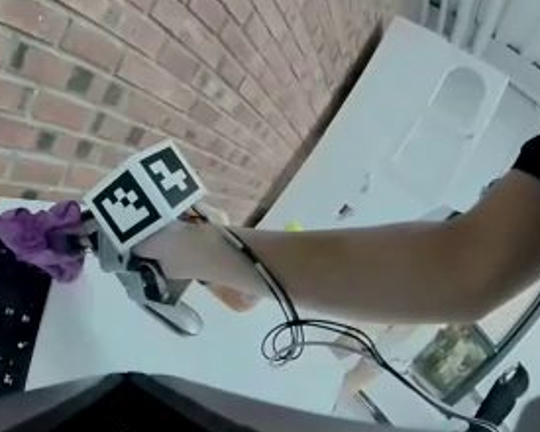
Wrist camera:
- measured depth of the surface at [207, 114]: 0.734 meters.
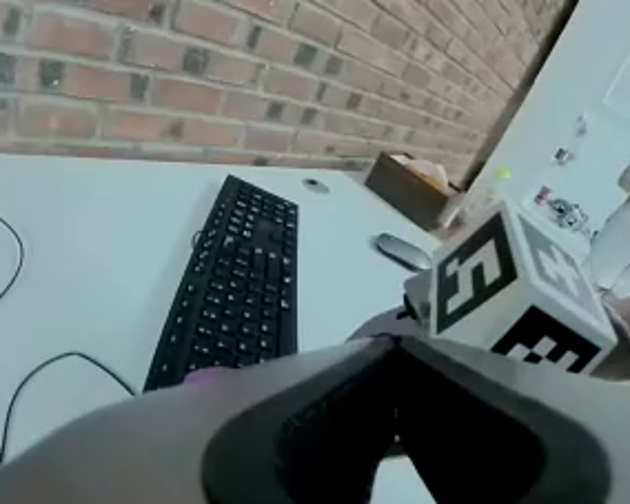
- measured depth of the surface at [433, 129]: 0.995 meters.
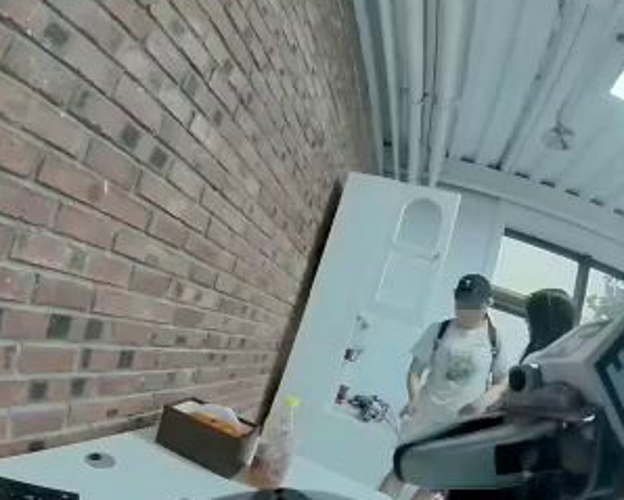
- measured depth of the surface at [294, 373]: 1.412 meters.
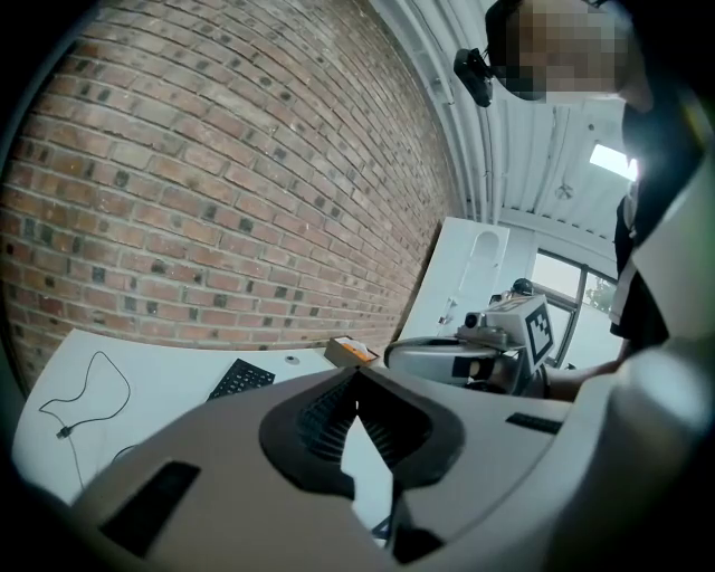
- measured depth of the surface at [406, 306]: 1.463 meters.
